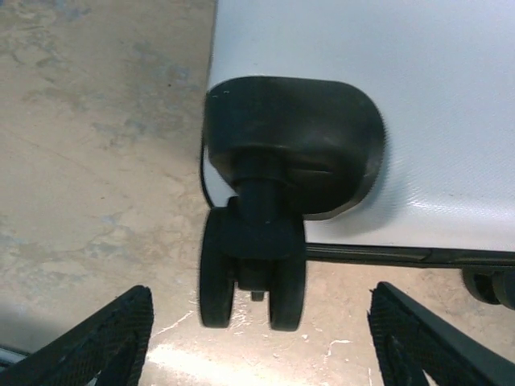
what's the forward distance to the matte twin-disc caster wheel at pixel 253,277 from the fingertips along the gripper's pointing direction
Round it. About 0.03 m, forward only.
